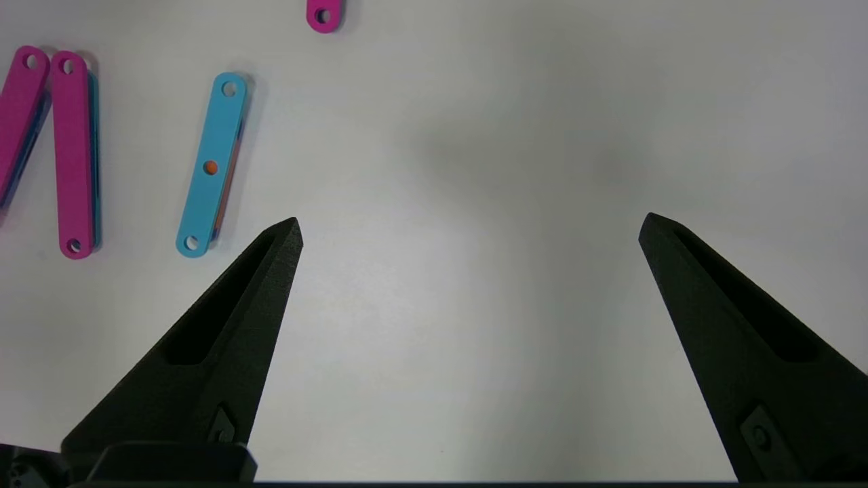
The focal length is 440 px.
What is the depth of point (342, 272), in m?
0.299
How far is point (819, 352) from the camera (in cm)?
7.9
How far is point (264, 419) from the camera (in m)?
0.314
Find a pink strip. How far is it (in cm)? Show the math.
Location: (70, 100)
Edge pixels: (68, 51), (77, 258)
Size in pixels = √((77 - 68)² + (258 - 51)²) = 207 px
Physical size ≈ 12.9 cm
Depth = focal length × physical size / size in pixels = 440 × 12.9 / 207 = 27.4 cm
